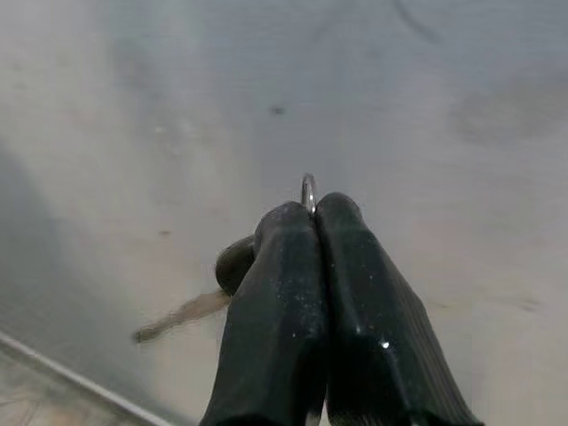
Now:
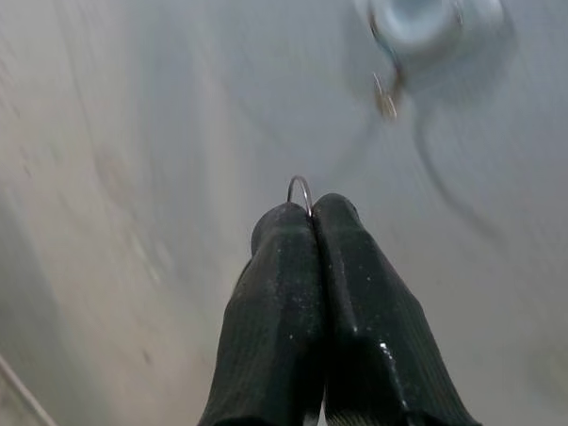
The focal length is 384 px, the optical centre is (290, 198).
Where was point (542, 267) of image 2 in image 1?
[521, 32]
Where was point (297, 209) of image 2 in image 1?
on the gripper
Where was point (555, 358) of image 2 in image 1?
[528, 100]
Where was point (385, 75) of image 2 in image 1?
out of view
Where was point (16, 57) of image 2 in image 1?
out of view
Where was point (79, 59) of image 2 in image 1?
out of view
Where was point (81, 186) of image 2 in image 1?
[93, 78]
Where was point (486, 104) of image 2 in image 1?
out of view
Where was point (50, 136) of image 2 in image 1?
[51, 31]
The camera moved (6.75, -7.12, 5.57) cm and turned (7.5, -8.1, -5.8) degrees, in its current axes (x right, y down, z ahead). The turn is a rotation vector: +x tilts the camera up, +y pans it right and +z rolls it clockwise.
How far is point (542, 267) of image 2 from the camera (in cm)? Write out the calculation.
In image 1: (521, 32)
Lens distortion: small
Corrected for the turn = (521, 32) rotated by (-7.5, 8.1, 5.8) degrees = (604, 103)
Disparity in y = 103 - 267 = -164 px
Pixels from centre = 103 - 198 = -95 px
Depth = (focal length * move down - pixels from centre * move ahead) / disparity = (384 * (-7.12) - (-95) * 5.57) / (-164) = (-2734.08 - (-529.15)) / (-164) = -2204.93 / (-164) = 13.4 cm
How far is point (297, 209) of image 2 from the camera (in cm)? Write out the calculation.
In image 1: it moves with the camera, so can't triangulate
Estimated depth: about 9.4 cm
